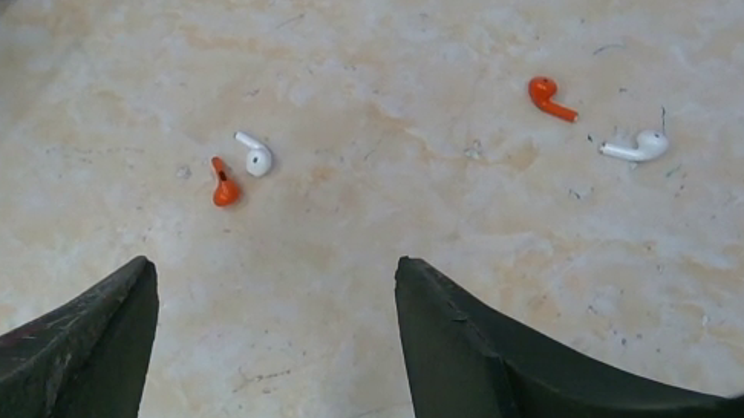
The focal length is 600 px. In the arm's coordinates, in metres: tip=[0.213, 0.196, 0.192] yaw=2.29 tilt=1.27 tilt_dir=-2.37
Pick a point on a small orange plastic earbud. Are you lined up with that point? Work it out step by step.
Small orange plastic earbud: at (542, 88)
Where the gripper would land if lowered straight down: (345, 355)
Gap right in the image: about 0.117 m
Gap up in the image: about 0.140 m
Image right, in the arm's axes = (cos(yaw), sin(yaw)) = (cos(2.29), sin(2.29)) = (-0.659, 0.752)
Image up, in the arm's axes = (-sin(yaw), cos(yaw)) = (-0.752, -0.659)
Move = gap right * image right + gap up * image up = 0.117 * (-0.659, 0.752) + 0.140 * (-0.752, -0.659) = (-0.182, -0.004) m
Target = tip + move = (0.213, 0.196) + (-0.182, -0.004) = (0.031, 0.192) m
Distance to move = sqrt((-0.182)^2 + (-0.004)^2) = 0.182 m
Lined up (within 0.02 m)? 0.182 >= 0.02, so no
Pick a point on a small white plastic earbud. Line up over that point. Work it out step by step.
Small white plastic earbud: at (259, 156)
Where the gripper would land if lowered straight down: (345, 355)
Gap right in the image: about -0.044 m
Gap up in the image: about 0.110 m
Image right, in the arm's axes = (cos(yaw), sin(yaw)) = (cos(2.29), sin(2.29)) = (-0.659, 0.752)
Image up, in the arm's axes = (-sin(yaw), cos(yaw)) = (-0.752, -0.659)
Move = gap right * image right + gap up * image up = -0.044 * (-0.659, 0.752) + 0.110 * (-0.752, -0.659) = (-0.054, -0.106) m
Target = tip + move = (0.213, 0.196) + (-0.054, -0.106) = (0.159, 0.090) m
Distance to move = sqrt((-0.054)^2 + (-0.106)^2) = 0.119 m
Lined up to begin with (within 0.02 m)? 0.119 >= 0.02, so no
